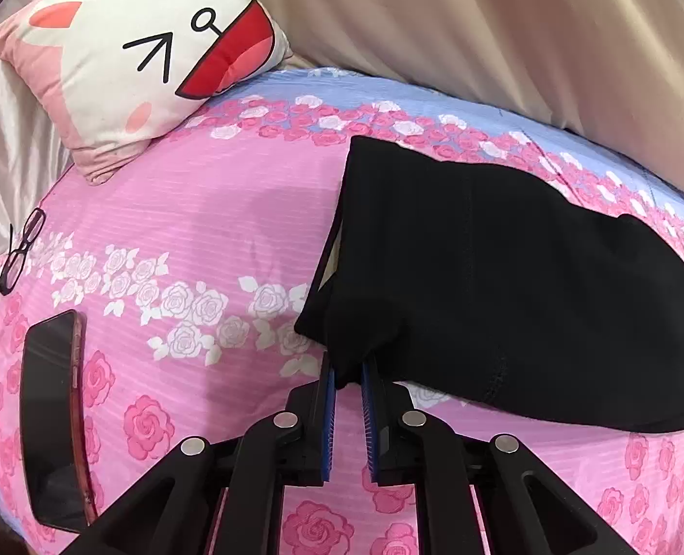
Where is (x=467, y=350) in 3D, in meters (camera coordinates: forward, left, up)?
(0.135, -0.061, -0.036)

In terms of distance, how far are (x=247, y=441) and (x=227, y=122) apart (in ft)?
1.196

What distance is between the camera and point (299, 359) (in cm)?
16.3

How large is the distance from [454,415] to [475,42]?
434 mm

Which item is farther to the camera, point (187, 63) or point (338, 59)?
point (338, 59)

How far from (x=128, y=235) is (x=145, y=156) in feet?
0.470

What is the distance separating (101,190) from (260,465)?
0.358 metres

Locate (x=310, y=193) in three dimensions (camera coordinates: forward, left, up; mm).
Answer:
(242, 26, 70)

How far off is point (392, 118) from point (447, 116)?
8.5 centimetres

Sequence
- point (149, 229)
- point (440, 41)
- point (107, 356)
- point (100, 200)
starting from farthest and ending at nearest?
point (440, 41) > point (100, 200) > point (149, 229) > point (107, 356)

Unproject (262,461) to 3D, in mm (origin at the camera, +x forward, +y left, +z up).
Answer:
(61, 19, -44)

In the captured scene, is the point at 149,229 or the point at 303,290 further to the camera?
the point at 149,229

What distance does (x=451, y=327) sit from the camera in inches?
5.51

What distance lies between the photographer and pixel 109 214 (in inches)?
9.12

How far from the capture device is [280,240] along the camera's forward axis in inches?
8.32

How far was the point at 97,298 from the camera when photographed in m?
0.179

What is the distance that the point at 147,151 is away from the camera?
0.296m

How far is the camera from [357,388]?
154 millimetres

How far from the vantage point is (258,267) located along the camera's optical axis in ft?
0.649

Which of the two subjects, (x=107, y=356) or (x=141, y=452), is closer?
(x=141, y=452)

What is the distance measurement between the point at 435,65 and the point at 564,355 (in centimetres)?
41.4

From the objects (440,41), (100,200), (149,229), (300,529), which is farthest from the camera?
(440,41)

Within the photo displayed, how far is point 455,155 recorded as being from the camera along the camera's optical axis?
0.289m
